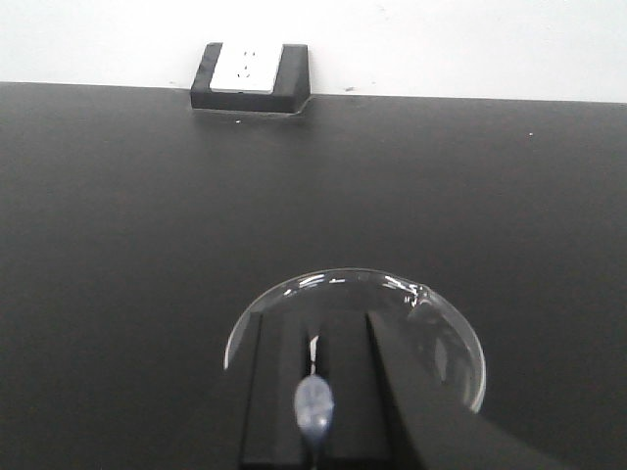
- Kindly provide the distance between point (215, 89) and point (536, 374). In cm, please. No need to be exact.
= 53
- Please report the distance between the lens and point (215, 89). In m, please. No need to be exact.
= 0.64
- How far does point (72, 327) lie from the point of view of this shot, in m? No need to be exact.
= 0.30
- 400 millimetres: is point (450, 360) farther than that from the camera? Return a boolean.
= False
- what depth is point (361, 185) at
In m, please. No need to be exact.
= 0.46
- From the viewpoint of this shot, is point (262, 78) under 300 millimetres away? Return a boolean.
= False
